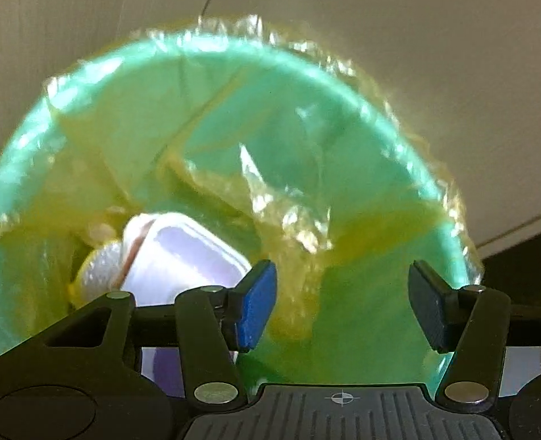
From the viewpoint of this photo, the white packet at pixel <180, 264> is 0.362 meters away.
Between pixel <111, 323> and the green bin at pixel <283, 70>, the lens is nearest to pixel <111, 323>.
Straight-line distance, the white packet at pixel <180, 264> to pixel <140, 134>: 0.115 meters.
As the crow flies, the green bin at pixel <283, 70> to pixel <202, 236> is 0.159 meters.
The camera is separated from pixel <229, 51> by 0.279 meters.
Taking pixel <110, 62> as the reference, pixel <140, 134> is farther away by 0.075 meters.
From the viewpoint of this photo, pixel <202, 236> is 0.371 meters away.
